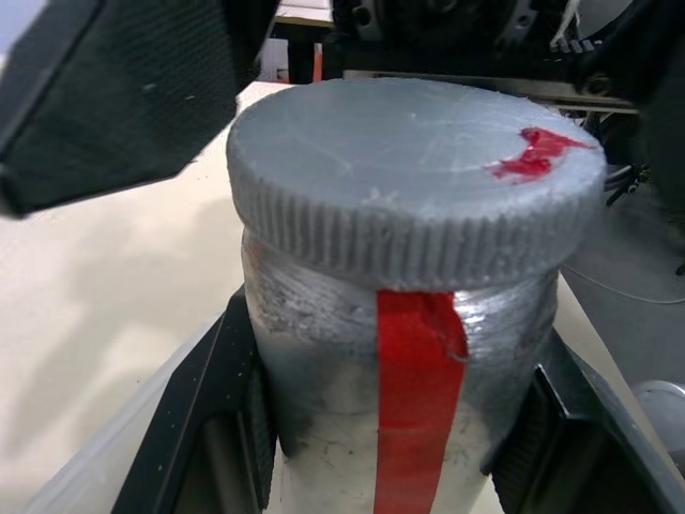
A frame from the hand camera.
range delta pixel (1,342) minus pixel (381,29) (m): 0.161
pixel (510,321) depth value (m): 0.055
jar (x, y): (406,417)
